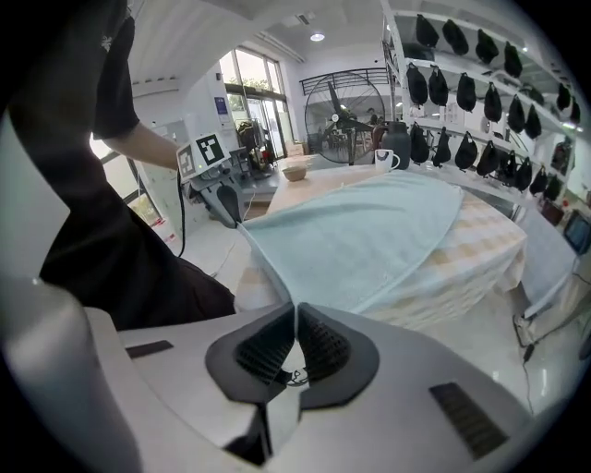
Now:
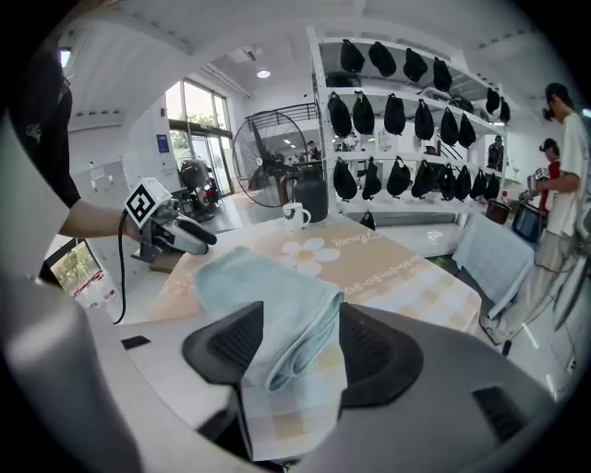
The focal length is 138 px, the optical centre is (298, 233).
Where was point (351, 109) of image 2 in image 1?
[427, 81]
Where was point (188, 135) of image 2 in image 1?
[244, 98]
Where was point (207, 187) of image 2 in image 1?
[263, 148]
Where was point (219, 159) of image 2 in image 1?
[273, 122]
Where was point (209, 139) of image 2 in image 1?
[264, 102]
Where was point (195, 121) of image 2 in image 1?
[248, 85]
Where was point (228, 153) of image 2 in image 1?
[282, 117]
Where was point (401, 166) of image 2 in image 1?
[469, 141]
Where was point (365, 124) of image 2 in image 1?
[439, 96]
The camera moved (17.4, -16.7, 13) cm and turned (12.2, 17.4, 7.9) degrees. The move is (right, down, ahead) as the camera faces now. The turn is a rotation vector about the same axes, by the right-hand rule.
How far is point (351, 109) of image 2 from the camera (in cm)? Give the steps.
In image 1: (427, 81)
Lens distortion: too large to triangulate
Estimated depth ≈ 67.0 cm
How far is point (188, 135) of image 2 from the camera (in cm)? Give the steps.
In image 1: (244, 98)
Lens distortion: too large to triangulate
Estimated depth ≈ 298.1 cm
